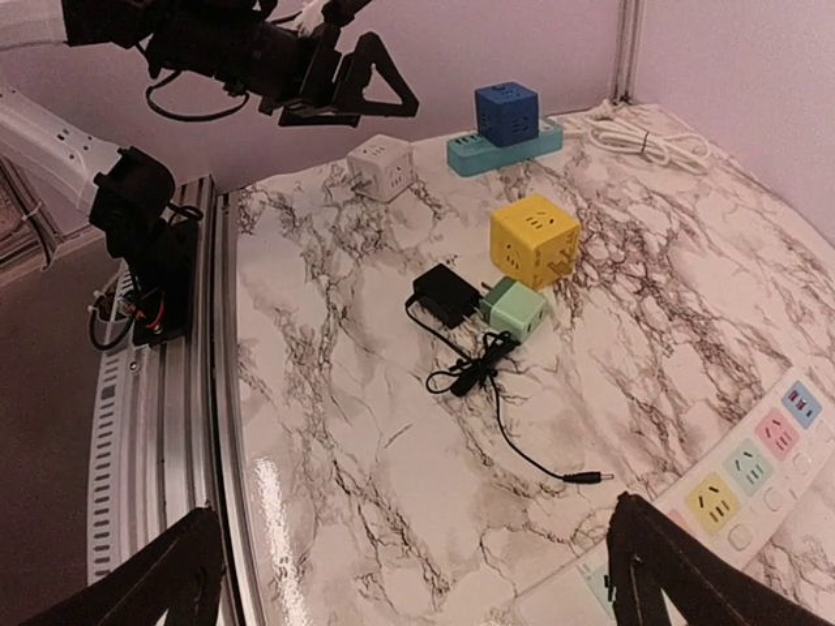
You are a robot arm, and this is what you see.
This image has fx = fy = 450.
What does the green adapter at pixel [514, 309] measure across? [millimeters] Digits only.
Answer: 47
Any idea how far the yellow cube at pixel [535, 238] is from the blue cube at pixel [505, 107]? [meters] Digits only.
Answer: 0.206
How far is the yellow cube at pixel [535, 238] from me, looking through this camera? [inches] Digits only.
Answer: 14.2
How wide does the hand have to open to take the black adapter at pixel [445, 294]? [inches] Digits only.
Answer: 2.1
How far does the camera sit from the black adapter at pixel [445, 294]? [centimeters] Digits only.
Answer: 37.8
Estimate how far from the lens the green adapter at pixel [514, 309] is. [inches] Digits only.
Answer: 14.0
